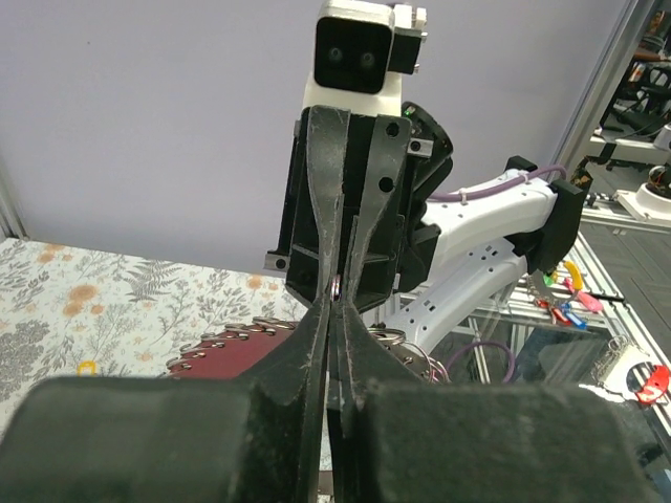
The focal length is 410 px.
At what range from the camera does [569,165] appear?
0.660m

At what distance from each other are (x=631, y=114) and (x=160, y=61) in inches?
208.25

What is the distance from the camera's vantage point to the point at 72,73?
0.664 m

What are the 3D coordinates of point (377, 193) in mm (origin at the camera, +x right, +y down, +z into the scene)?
(19, -31, 198)

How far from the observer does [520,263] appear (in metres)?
0.490

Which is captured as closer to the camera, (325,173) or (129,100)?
(325,173)

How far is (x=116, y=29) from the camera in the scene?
61.8 cm

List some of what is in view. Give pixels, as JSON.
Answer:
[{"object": "small ring", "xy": [334, 285]}]

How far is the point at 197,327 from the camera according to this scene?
27.14 inches

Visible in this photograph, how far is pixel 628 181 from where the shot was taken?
11.650 ft

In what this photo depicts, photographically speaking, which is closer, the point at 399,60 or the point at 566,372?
the point at 399,60

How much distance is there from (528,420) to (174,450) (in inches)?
1.08

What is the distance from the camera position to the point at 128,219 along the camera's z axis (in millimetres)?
827

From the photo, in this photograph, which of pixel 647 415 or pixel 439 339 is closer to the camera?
pixel 439 339

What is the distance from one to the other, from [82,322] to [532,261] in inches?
27.18

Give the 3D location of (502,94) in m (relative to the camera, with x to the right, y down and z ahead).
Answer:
(0.253, -0.250, 0.623)

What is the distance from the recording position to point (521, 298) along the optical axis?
2.796ft

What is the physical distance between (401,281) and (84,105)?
663 mm
